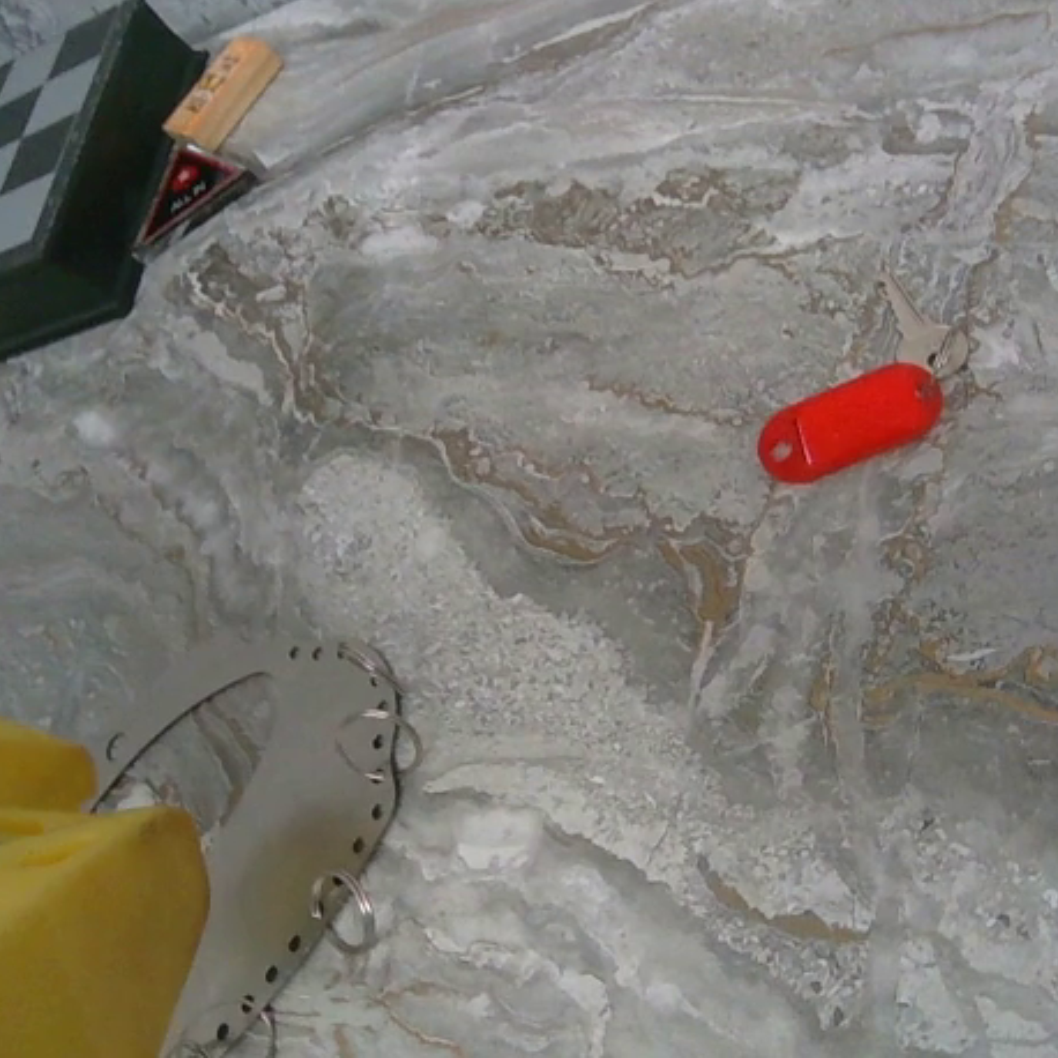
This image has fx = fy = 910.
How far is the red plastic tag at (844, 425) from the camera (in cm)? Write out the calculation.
Actual size: about 4.9 cm
Edge pixels: (760, 459), (938, 388)
Size in the image = sqrt((938 - 760)^2 + (459 - 388)^2) = 192 px
Depth = focal length * actual size / size in the image = 910 * 4.9 / 192 = 23.2 cm
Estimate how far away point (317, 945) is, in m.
0.236
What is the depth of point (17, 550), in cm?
36.7
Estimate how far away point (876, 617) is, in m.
0.213
